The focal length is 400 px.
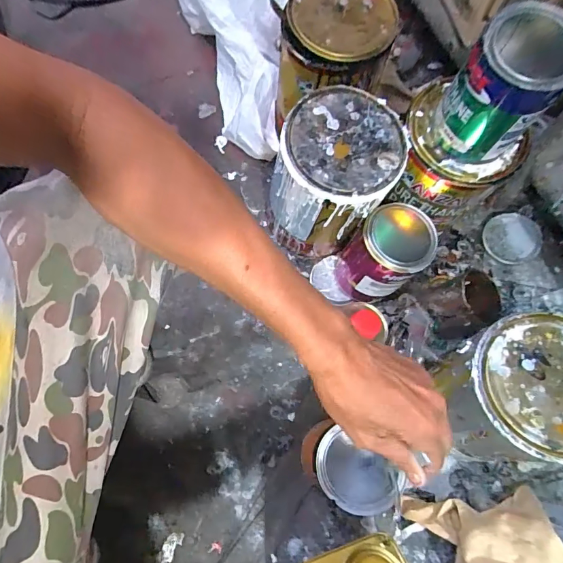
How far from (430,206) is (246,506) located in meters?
0.52

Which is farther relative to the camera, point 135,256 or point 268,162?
point 268,162

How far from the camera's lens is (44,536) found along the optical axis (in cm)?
24.9

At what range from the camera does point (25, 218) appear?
311mm

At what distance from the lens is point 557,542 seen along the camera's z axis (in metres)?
0.46

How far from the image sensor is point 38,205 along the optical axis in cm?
31.2

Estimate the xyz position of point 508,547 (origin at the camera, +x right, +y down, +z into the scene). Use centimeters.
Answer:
(26.8, 31.7, 47.4)

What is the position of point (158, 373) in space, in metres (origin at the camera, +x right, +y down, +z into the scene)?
(-0.199, 0.149, 0.624)

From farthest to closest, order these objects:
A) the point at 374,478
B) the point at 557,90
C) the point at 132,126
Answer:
the point at 374,478 > the point at 557,90 > the point at 132,126

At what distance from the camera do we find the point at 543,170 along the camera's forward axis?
0.65 meters

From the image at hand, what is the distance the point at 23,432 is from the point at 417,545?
548 millimetres

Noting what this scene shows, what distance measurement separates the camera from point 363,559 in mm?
359

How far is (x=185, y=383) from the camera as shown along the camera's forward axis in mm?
620

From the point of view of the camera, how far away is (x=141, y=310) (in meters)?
0.33

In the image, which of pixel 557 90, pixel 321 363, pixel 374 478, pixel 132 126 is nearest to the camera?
pixel 132 126

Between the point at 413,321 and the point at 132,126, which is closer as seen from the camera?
the point at 132,126

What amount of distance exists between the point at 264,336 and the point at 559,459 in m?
0.40

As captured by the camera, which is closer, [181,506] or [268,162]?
[181,506]

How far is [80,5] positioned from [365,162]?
83.1 centimetres

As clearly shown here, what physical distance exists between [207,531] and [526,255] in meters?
0.70

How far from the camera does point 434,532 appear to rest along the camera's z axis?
55.0 cm

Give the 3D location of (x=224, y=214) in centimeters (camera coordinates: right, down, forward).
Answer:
(-4.0, -4.5, 27.6)

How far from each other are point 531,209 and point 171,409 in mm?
714
